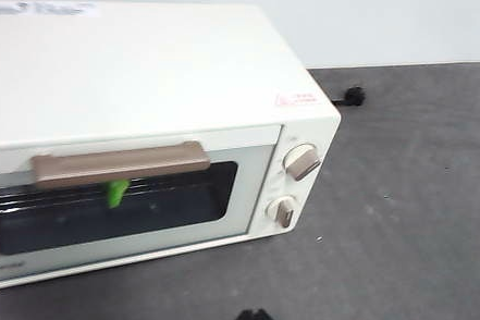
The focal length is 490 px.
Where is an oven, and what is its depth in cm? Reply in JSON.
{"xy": [113, 74], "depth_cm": 43.7}
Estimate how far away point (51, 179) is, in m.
0.36
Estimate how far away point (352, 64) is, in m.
0.96
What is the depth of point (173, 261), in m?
0.57
